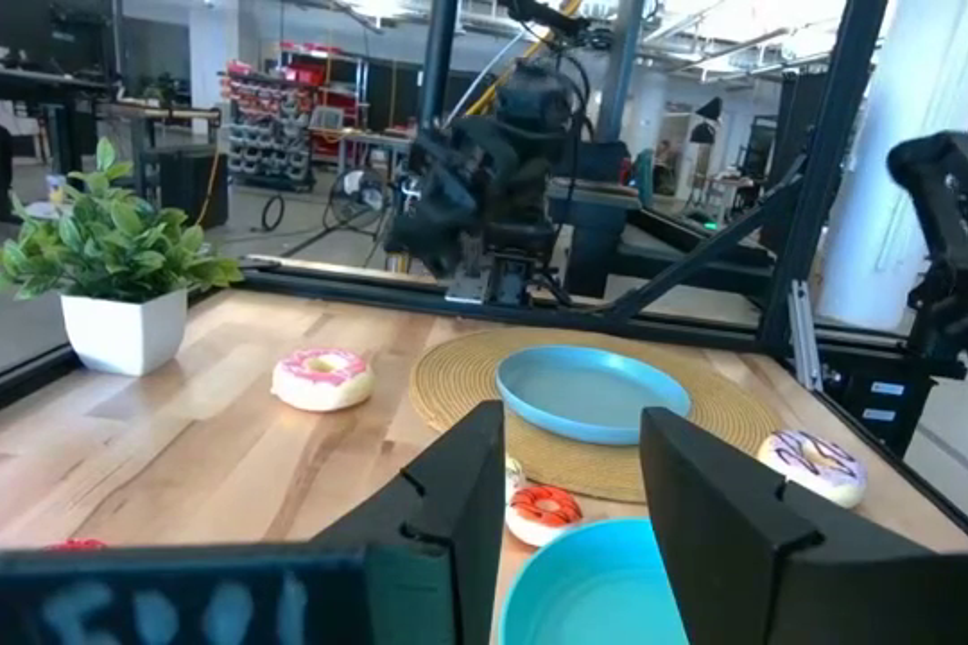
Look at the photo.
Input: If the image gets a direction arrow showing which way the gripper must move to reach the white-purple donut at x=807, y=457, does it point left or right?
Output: right
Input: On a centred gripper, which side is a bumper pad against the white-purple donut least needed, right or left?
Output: left
